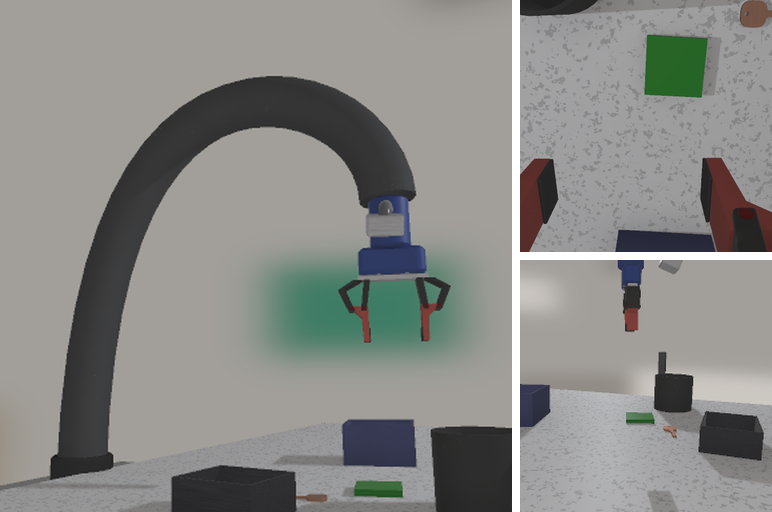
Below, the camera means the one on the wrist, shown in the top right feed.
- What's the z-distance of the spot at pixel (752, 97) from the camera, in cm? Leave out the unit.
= 29.6
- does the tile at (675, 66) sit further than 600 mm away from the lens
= nope
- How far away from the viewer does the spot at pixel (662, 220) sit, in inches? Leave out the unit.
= 13.6
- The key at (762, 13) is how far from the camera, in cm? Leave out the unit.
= 26.6
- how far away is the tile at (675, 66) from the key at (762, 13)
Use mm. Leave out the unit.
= 87
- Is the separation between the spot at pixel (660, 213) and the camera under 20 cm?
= nope
